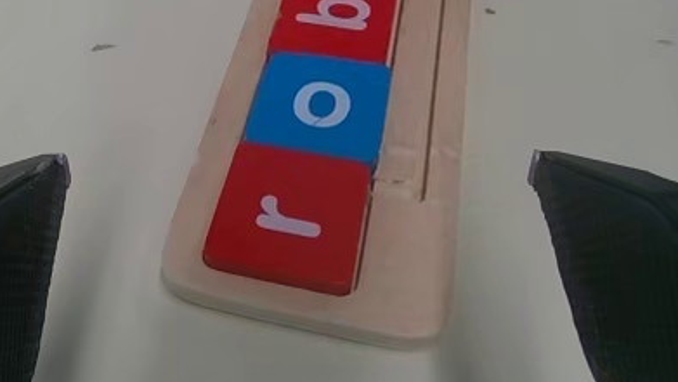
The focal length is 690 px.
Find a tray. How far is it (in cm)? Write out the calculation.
Pixel: (441, 68)
Opposite edges: (222, 84), (463, 114)
Size in the image = sqrt((463 - 222)**2 + (114 - 84)**2) = 243 px
Actual size ~ 6.5 cm
Depth = focal length * actual size / size in the image = 690 * 6.5 / 243 = 18.5 cm
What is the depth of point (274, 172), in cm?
15.9
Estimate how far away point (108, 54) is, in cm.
20.8
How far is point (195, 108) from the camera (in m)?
0.192
